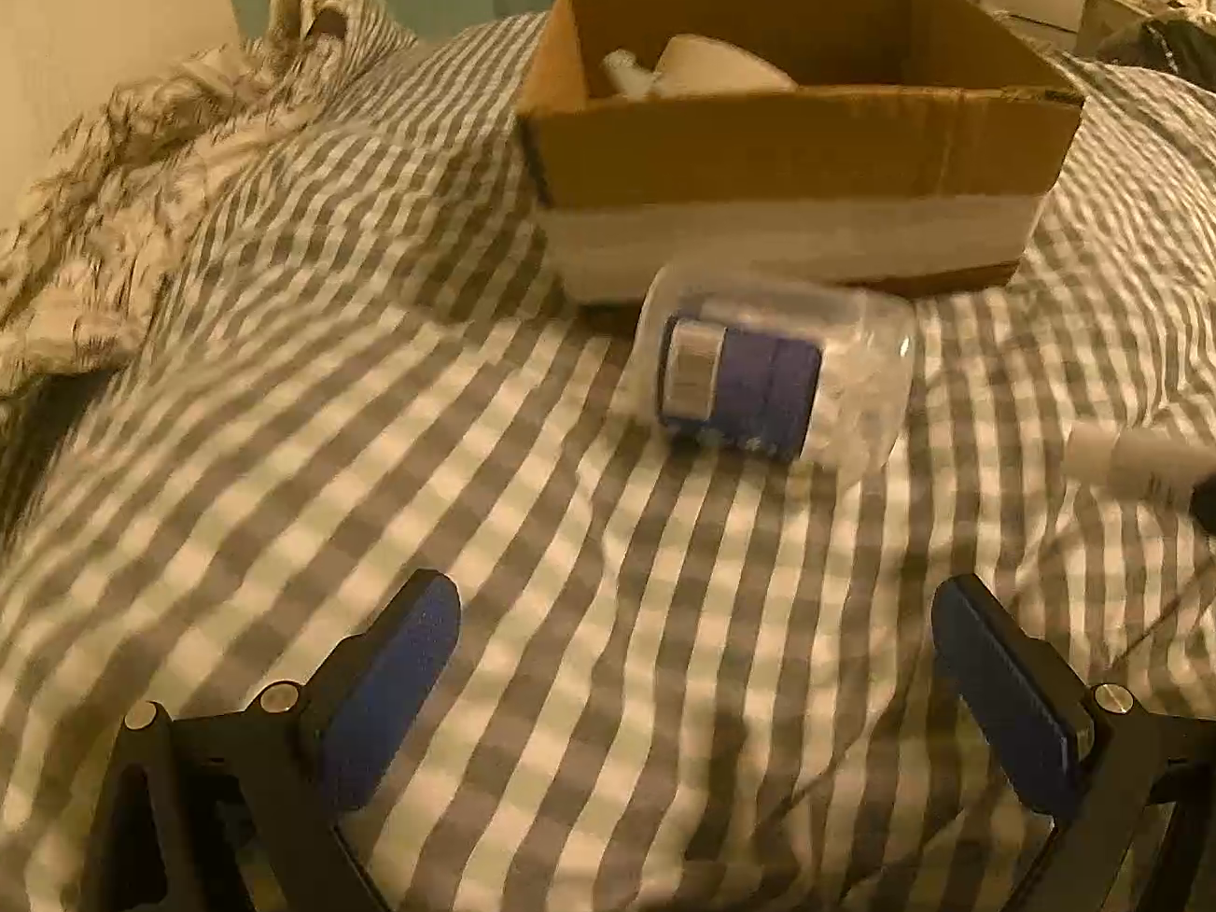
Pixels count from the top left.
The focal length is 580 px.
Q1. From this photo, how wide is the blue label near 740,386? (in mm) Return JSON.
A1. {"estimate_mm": 49}

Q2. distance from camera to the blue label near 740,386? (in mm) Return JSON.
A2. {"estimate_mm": 176}

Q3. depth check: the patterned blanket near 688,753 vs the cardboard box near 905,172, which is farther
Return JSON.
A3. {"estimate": "cardboard box"}

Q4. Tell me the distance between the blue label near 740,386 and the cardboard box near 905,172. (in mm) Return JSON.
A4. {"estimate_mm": 103}

